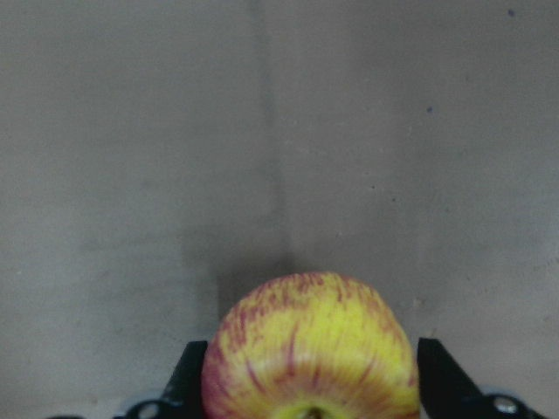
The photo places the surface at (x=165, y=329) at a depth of 6.4 inches.
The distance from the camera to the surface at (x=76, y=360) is 6.5 inches.
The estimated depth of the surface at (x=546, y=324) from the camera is 6.7 inches.
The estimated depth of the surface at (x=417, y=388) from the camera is 4.2 inches.
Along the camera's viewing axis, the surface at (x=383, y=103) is 6.1 inches out.
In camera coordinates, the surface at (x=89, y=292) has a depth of 6.3 inches.
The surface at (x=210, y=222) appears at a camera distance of 6.3 inches.
